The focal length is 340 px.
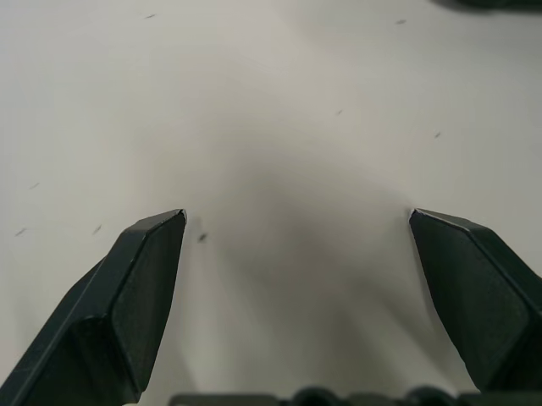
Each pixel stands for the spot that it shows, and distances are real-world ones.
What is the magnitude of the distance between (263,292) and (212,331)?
1.8 centimetres

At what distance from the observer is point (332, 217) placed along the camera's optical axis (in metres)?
0.106

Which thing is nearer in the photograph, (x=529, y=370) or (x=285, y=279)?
(x=529, y=370)

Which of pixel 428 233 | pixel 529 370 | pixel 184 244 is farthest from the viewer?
pixel 184 244

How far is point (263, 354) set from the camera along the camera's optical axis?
91 mm

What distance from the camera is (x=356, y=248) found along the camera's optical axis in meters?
0.101

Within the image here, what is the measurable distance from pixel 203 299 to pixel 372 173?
0.217ft

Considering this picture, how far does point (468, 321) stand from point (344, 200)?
0.157ft

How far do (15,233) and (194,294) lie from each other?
0.072 meters

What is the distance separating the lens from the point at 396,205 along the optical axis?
0.105m

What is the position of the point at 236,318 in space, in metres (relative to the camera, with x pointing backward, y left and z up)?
(-0.096, 0.010, -0.033)

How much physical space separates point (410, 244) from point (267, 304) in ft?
0.151

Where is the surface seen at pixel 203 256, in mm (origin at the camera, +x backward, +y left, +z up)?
(-106, 21, -17)

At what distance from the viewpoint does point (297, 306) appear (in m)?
0.096

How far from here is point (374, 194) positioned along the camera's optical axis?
0.107 metres

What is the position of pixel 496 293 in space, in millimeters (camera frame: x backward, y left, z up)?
(-65, -44, -18)

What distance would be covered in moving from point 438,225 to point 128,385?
0.080m

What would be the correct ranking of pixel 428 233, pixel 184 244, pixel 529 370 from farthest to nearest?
pixel 184 244 → pixel 428 233 → pixel 529 370

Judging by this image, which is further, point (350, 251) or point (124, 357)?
point (350, 251)

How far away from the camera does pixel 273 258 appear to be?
0.336ft

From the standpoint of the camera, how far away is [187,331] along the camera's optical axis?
0.096 m

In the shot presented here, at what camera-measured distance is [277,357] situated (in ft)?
0.298
